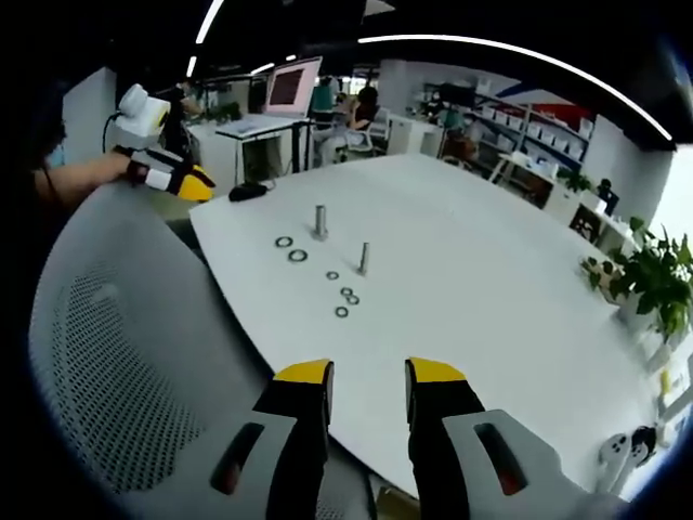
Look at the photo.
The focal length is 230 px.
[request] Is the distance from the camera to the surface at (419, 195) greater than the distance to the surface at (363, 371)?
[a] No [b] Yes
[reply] b
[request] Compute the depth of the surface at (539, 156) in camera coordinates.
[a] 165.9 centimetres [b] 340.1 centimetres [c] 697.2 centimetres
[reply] b
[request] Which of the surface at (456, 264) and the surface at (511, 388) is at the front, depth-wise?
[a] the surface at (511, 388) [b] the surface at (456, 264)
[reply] a
